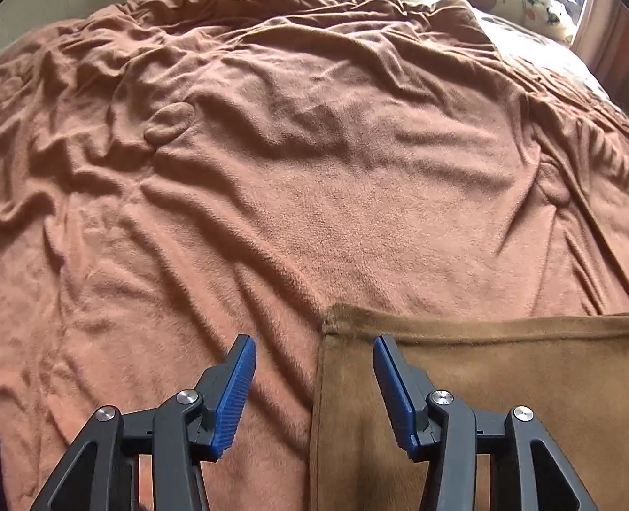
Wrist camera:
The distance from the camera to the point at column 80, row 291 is 16 cm.
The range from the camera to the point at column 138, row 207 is 19 cm.
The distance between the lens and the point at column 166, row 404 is 7 cm.
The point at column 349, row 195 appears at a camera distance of 20 cm.
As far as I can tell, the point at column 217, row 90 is 23 cm from the camera.
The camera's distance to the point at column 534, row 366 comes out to 13 cm.
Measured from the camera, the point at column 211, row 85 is 24 cm away.
